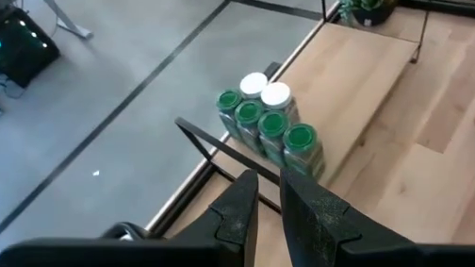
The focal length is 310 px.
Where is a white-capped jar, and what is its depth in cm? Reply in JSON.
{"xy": [277, 98], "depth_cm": 45.0}
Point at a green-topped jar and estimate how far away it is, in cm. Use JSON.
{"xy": [304, 156], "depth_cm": 40.0}
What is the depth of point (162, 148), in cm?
170.4
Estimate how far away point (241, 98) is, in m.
0.476
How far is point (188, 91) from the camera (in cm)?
189.6
